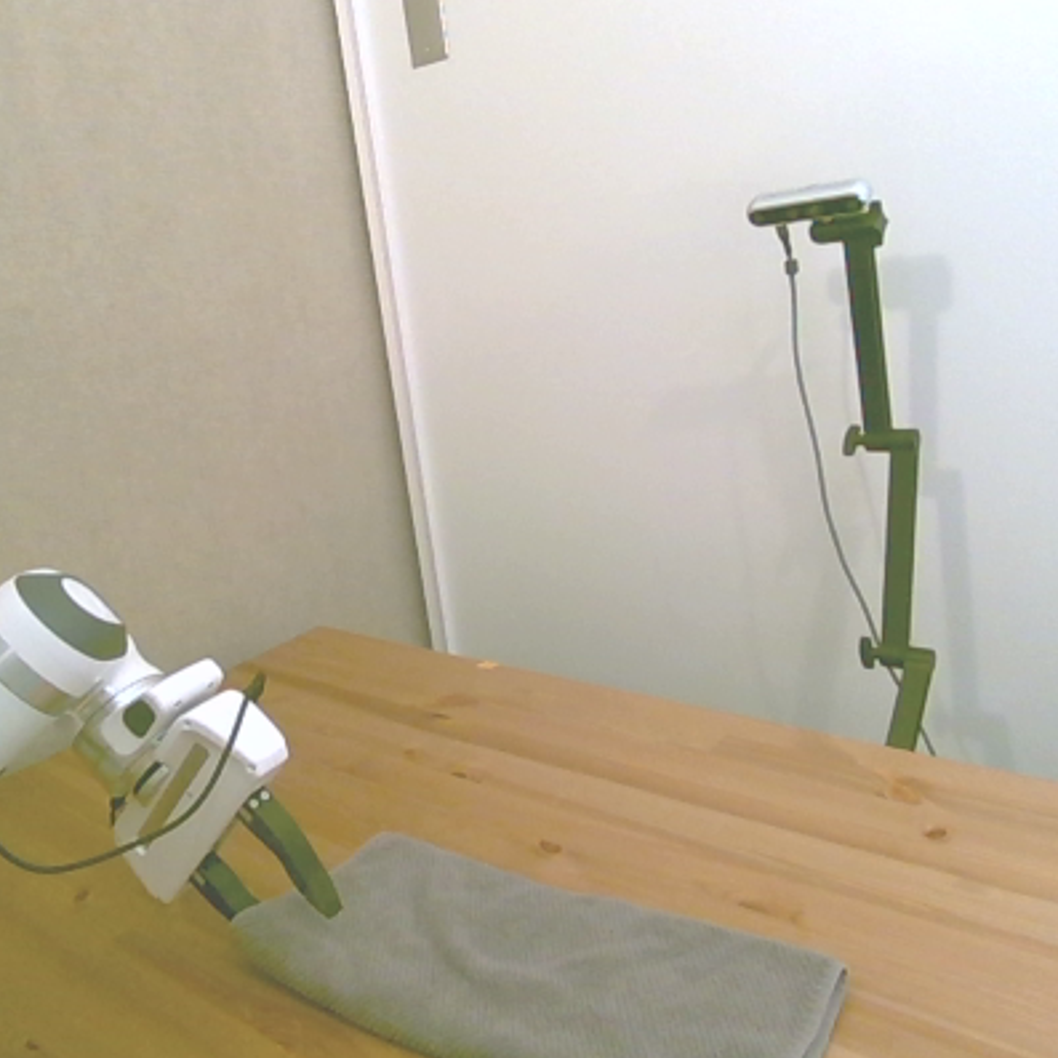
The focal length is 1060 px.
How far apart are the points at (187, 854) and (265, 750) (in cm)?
12.8
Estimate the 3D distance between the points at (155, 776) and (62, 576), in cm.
16.3
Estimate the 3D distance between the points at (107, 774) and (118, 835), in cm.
8.8
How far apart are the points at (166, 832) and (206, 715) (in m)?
0.13
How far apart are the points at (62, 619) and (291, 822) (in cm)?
21.5
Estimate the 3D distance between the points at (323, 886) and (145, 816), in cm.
16.4
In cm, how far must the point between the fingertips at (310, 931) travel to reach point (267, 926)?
4.7
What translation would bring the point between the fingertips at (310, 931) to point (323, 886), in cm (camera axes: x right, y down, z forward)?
1.3, -4.2, -2.4
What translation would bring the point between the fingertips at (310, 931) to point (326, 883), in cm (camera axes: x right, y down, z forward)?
1.5, -4.3, -2.2
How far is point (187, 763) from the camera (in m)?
0.77
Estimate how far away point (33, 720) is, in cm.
71.6
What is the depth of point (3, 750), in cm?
71.4
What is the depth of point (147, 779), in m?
0.78
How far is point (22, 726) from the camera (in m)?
0.71
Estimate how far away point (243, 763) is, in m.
0.73
